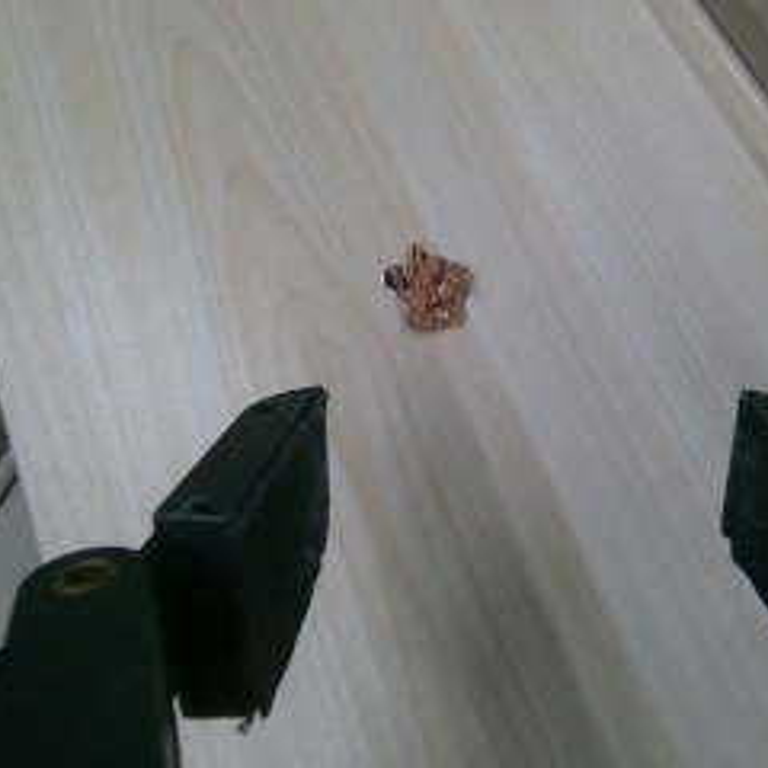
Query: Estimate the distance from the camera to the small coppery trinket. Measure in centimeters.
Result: 16.1 cm
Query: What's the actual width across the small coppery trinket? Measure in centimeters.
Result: 2.1 cm
